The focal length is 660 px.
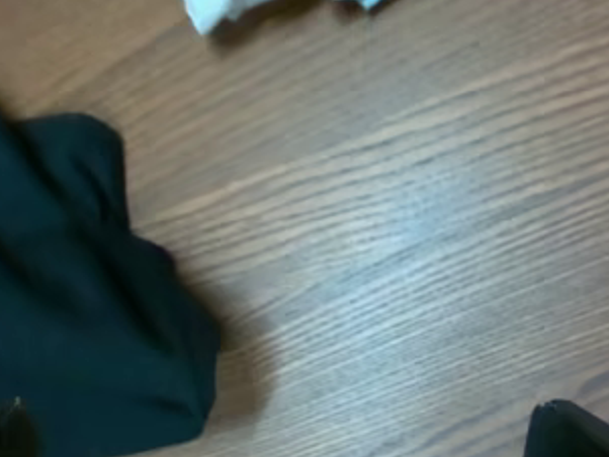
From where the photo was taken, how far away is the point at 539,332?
0.339 metres

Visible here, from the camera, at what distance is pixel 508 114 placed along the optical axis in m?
0.361

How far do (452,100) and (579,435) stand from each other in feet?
1.007

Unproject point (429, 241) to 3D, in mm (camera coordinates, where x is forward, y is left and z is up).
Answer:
(359, -67, -7)

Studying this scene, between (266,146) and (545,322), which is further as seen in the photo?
(266,146)

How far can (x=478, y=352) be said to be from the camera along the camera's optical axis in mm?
344

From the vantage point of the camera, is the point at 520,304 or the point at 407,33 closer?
the point at 520,304

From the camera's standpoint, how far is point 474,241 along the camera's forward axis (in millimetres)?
354

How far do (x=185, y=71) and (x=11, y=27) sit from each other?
143 mm

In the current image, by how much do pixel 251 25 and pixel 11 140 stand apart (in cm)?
17.0

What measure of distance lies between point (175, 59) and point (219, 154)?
2.89 inches

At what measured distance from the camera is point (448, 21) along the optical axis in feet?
1.237

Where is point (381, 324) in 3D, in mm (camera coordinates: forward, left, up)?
(358, -41, -51)

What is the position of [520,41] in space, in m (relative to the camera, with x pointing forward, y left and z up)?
(0.366, -0.121, 0.105)

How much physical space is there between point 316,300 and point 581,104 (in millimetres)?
178

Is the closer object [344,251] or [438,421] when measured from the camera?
[438,421]

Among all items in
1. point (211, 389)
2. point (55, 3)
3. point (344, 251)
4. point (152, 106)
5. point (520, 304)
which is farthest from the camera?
point (55, 3)

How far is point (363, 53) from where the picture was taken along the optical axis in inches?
15.19

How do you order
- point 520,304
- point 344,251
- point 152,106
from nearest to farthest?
point 520,304 → point 344,251 → point 152,106

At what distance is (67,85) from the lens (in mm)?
429

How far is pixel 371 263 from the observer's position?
0.364 metres

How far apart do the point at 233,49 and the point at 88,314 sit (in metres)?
0.184

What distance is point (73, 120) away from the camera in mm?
408
